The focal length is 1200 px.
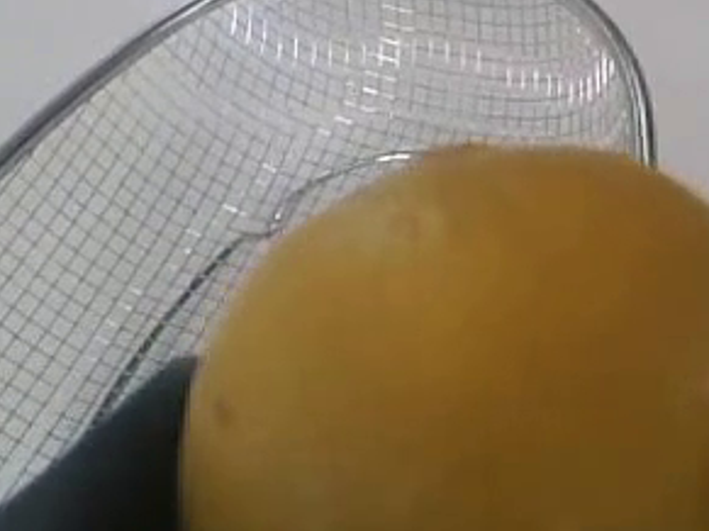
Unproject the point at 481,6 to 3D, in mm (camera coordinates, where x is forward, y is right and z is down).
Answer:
(380, 40, -84)

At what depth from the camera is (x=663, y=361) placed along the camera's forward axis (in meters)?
0.085

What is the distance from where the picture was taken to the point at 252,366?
0.094m

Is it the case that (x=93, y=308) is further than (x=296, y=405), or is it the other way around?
(x=93, y=308)

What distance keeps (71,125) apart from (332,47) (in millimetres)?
87

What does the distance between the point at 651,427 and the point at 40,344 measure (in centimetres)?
33.0

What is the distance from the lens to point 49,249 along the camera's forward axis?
1.305 feet

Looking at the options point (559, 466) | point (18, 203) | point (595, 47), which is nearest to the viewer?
point (559, 466)

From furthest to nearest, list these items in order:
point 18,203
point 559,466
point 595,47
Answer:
point 18,203 → point 595,47 → point 559,466

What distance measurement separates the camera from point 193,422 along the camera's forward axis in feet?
0.335

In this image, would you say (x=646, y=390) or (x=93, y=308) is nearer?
(x=646, y=390)

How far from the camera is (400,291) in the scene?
8.9cm

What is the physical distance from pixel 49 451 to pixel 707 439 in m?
0.321

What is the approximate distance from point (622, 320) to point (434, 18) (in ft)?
1.032

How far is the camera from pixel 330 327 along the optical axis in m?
0.090

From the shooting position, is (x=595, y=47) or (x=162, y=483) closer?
(x=162, y=483)

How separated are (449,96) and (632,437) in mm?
313

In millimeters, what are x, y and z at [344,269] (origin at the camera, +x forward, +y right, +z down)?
(93, -1, 0)

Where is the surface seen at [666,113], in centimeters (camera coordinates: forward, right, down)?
(39.8, 10.6, -5.1)

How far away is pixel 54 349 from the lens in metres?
0.394

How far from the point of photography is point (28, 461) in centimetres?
38.0

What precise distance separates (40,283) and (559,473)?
33.3 centimetres

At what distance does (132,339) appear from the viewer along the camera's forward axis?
1.306 feet
